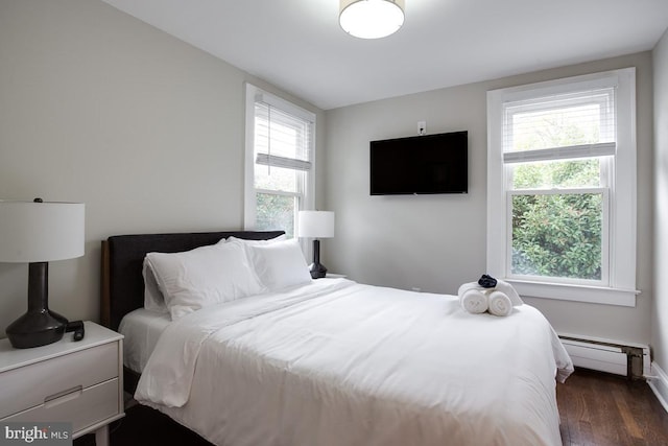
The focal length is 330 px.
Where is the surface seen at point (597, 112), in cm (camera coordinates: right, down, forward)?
(227, -95, 282)

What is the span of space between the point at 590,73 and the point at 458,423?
3.19 m

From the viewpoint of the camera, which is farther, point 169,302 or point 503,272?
point 503,272

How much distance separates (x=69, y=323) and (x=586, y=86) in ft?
13.4

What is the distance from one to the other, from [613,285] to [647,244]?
410mm

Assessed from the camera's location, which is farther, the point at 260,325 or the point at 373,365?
the point at 260,325

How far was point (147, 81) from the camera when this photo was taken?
231cm

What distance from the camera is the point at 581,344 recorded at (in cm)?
278

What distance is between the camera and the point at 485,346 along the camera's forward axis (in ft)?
4.93

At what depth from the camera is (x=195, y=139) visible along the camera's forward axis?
8.66 ft

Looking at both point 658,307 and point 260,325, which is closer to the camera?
point 260,325

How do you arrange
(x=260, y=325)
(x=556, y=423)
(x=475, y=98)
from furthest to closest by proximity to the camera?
(x=475, y=98) > (x=260, y=325) > (x=556, y=423)

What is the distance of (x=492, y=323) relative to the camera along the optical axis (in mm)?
1850

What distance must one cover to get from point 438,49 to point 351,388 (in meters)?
2.59

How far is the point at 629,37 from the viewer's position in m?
2.45

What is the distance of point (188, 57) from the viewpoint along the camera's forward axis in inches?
101

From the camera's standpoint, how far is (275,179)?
11.4 ft

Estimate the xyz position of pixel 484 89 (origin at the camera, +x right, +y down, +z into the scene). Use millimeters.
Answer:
(1485, -1315, 3230)

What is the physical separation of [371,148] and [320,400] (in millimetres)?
3036

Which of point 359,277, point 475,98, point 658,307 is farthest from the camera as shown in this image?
point 359,277

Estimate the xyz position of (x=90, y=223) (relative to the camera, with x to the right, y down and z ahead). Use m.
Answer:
(-1.49, 0.00, 2.01)

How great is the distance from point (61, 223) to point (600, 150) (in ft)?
12.3

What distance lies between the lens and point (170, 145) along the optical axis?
246 centimetres
